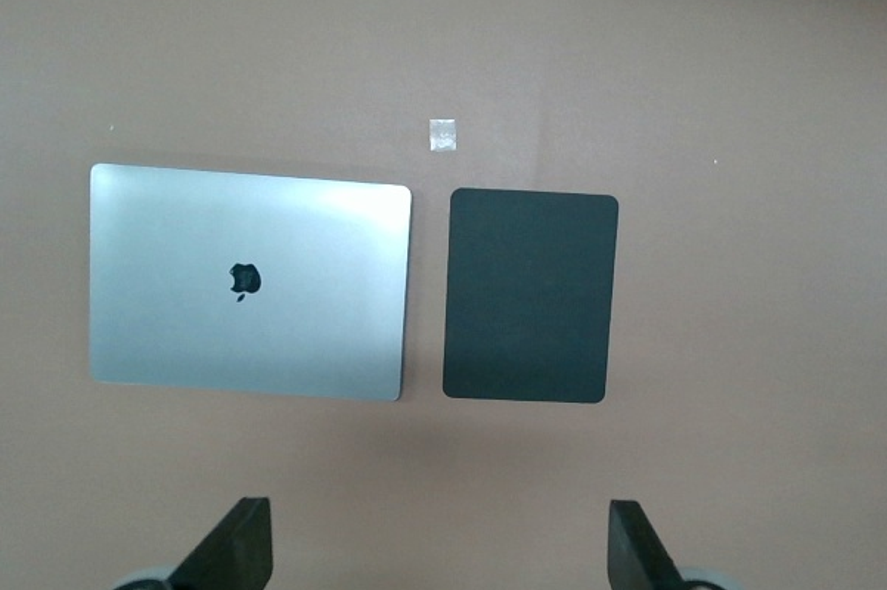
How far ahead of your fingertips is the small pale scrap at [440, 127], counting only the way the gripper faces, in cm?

Still 39.7 centimeters.

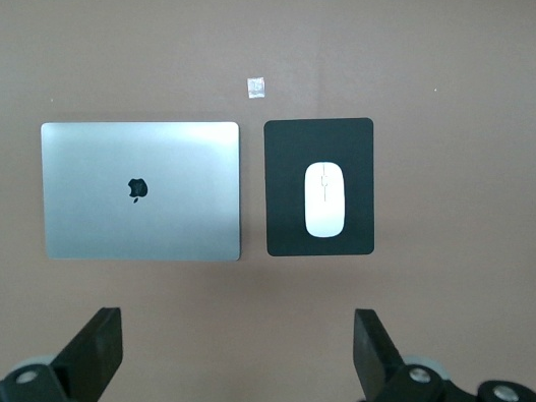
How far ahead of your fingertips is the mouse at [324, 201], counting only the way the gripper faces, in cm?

Still 43.3 centimeters.

